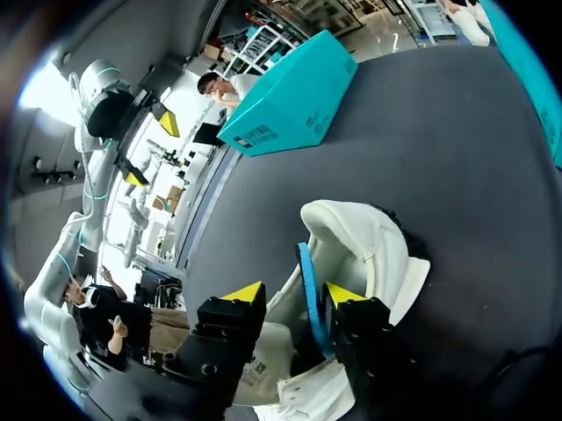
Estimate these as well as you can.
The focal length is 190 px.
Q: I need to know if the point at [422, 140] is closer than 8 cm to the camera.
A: no
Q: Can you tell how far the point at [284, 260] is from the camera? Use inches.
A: About 11.3 in.
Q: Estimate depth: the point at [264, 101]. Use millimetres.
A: The camera is 257 mm from the point at [264, 101].
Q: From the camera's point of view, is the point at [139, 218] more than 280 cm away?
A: no
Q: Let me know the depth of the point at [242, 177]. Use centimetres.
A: Looks like 58.2 cm.
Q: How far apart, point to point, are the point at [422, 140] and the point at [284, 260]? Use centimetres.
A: My estimate is 26.7 cm.
